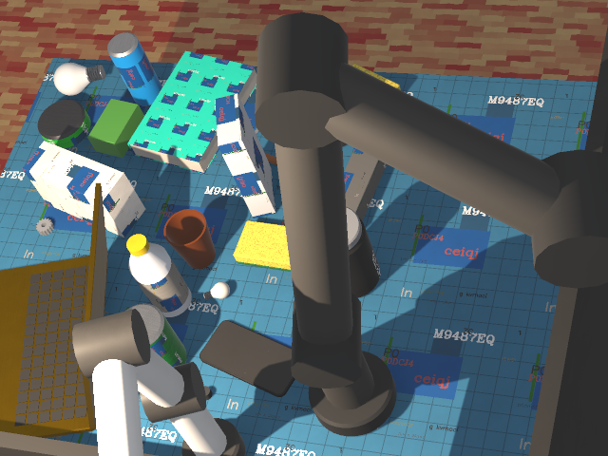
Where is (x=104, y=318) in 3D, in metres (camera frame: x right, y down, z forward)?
(-0.221, 0.101, 1.494)

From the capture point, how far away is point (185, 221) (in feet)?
6.698

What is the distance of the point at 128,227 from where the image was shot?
212.8cm

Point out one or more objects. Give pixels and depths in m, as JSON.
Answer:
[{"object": "cup", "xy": [190, 237], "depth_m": 2.067}, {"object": "can", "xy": [134, 67], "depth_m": 2.194}]

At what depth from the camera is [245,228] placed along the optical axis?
2050 mm

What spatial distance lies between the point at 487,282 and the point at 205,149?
0.517 m

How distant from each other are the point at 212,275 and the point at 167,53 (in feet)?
5.237

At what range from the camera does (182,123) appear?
2.187m

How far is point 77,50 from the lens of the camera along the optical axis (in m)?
3.626

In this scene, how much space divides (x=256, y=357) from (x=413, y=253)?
0.278m

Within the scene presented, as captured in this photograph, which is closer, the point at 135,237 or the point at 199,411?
the point at 199,411

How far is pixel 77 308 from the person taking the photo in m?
2.059

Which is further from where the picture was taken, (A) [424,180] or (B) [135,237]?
(B) [135,237]

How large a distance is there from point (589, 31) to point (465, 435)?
1.682 meters

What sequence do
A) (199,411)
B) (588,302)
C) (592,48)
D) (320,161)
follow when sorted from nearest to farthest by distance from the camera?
1. (320,161)
2. (588,302)
3. (199,411)
4. (592,48)

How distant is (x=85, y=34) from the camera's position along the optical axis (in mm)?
3654

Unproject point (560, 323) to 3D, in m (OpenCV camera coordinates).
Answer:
(0.278, 0.103, 1.457)

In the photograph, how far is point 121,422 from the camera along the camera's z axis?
4.801 ft
